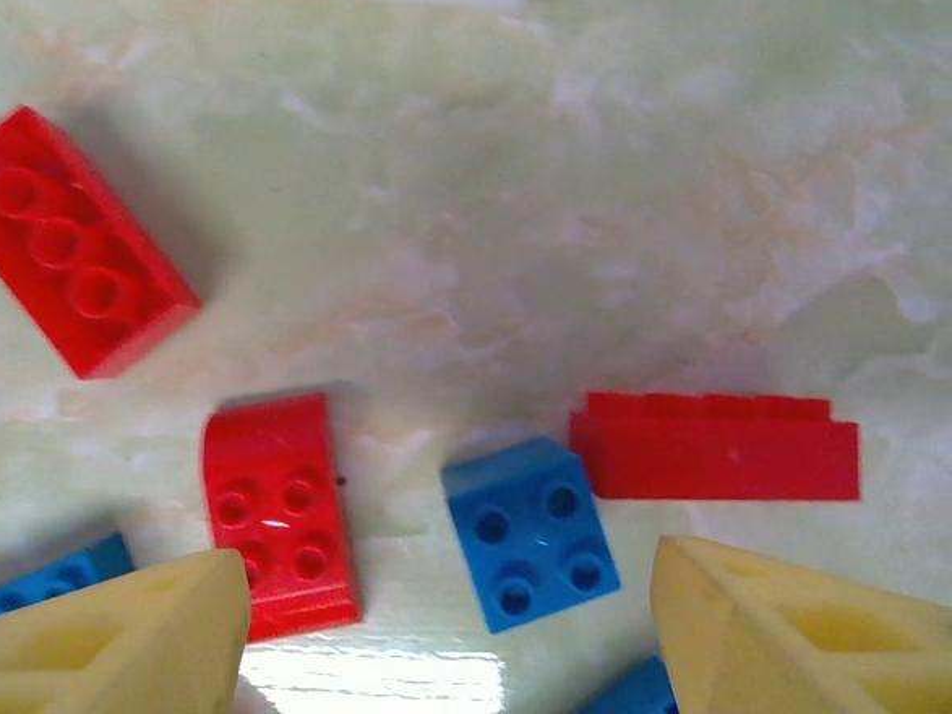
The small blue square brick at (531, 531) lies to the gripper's right.
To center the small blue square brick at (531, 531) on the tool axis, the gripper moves 1.9 cm right and 2.8 cm down.
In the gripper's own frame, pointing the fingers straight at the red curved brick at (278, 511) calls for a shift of 4.1 cm left and 3.5 cm down.
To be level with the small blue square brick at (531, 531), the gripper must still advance 3.9 cm.
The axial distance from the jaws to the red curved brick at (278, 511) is 5.3 cm.
